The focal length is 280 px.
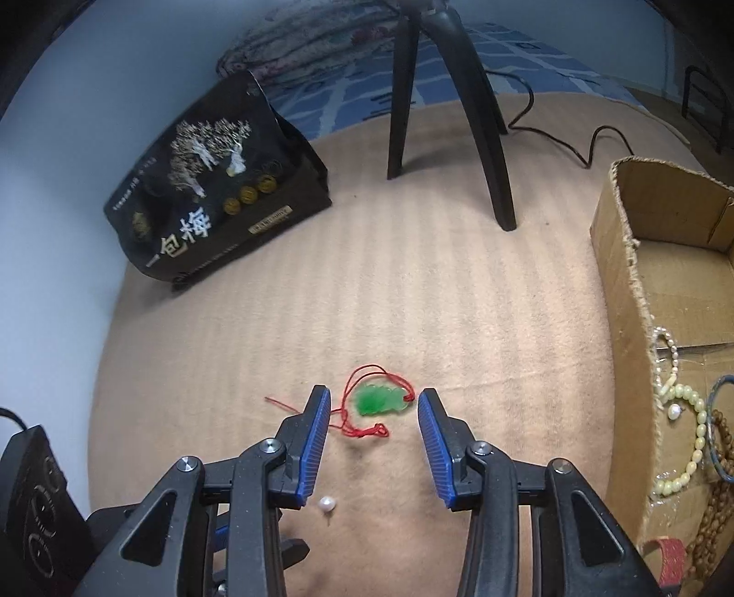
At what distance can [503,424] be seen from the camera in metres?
0.12

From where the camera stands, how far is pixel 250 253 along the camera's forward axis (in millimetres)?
265

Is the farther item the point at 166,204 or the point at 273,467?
the point at 166,204

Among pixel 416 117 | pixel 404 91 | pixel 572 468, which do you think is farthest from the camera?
pixel 416 117

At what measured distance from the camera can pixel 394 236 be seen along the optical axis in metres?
0.20

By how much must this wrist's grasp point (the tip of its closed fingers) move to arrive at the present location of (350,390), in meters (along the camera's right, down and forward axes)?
(-0.012, 0.005, 0.034)

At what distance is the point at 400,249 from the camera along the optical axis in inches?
7.68

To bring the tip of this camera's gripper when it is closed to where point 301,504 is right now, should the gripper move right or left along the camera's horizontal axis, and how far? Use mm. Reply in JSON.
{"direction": "left", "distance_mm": 20}

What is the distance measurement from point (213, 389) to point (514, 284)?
0.786ft

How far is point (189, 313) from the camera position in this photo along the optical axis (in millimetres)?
269

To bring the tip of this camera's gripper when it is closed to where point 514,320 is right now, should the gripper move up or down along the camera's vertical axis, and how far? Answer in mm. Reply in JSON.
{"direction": "up", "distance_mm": 36}

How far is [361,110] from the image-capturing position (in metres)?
0.36

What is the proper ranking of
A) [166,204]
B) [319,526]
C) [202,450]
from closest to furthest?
[319,526] < [202,450] < [166,204]

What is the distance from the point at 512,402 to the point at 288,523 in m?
0.15

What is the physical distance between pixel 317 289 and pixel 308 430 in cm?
13.5

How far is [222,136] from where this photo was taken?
179mm

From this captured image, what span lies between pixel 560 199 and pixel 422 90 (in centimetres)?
32.7

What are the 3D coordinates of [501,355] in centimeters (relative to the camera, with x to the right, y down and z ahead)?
(7.1, 1.9, 13.9)

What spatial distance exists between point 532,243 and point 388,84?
0.47m

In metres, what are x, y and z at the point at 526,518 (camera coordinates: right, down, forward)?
(0.078, 0.098, 0.098)

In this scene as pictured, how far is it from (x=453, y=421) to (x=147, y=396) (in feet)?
1.09

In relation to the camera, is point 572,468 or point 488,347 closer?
point 572,468

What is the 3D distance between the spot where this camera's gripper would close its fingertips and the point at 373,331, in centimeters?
5.4

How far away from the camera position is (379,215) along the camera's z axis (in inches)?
8.60

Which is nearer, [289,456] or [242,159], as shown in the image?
[289,456]

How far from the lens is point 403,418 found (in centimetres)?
14.5

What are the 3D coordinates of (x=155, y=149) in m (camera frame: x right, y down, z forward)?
(-0.198, -0.158, 0.169)
